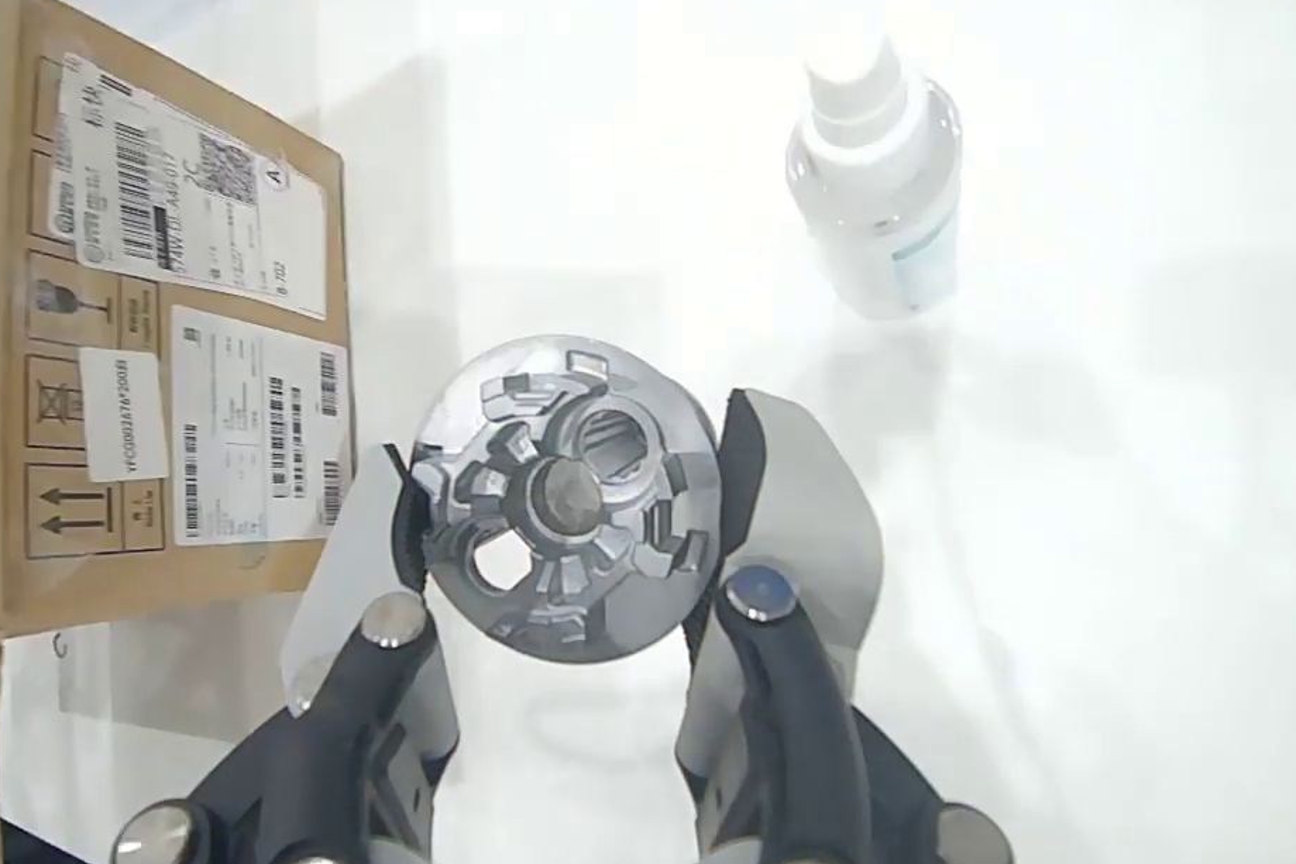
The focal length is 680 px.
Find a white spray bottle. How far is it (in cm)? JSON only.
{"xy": [879, 198], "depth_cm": 15.4}
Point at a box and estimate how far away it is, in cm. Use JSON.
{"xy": [178, 293], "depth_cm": 28.0}
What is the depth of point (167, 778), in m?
0.414
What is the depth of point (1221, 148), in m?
0.198
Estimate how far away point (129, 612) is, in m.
0.254
